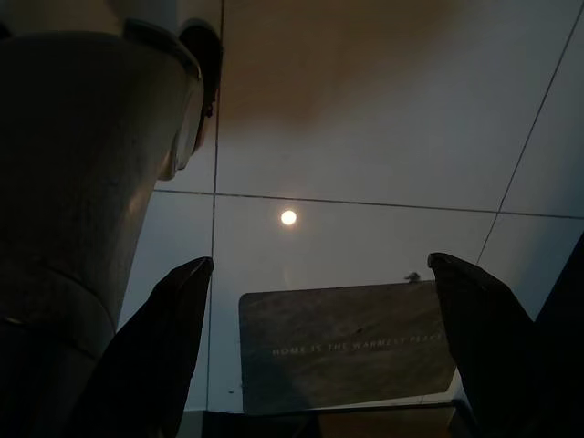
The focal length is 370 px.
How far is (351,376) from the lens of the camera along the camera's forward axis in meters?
0.84

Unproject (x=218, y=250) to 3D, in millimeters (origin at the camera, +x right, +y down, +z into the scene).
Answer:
(-134, 68, 670)

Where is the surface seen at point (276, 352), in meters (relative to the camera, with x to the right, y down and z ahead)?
(-0.035, 0.297, 0.787)

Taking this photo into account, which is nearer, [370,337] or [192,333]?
[192,333]

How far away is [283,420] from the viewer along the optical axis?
0.87 m

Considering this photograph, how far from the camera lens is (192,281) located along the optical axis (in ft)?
0.31

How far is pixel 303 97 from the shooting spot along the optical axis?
22.45 inches

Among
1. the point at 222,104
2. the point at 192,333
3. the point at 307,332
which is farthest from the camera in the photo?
the point at 307,332

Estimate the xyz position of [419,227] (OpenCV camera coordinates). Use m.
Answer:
(0.242, 0.028, 0.706)

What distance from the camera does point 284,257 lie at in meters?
0.69

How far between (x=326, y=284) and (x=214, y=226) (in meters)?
0.25

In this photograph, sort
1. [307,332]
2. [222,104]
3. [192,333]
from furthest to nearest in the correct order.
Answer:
1. [307,332]
2. [222,104]
3. [192,333]

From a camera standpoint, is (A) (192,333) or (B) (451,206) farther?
(B) (451,206)

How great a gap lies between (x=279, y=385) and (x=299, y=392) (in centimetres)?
5.4

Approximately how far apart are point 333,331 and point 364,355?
107 millimetres

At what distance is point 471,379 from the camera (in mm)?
90

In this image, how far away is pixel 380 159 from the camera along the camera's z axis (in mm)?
636

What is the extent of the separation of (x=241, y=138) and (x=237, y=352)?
45.2 cm

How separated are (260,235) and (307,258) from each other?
10.3 cm

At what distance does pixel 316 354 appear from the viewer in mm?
805

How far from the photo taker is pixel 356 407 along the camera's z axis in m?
0.89

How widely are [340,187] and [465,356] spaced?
1.849 ft
